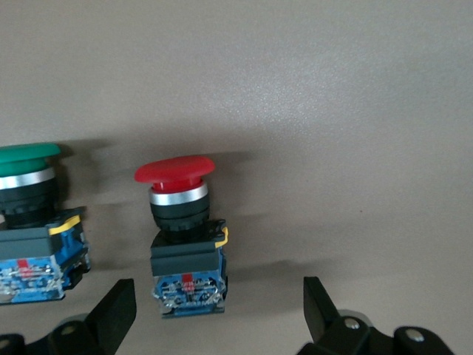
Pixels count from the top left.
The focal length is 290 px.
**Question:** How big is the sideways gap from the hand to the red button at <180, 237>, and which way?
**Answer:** 1.9 centimeters to the left to line up with the red button at <180, 237>.

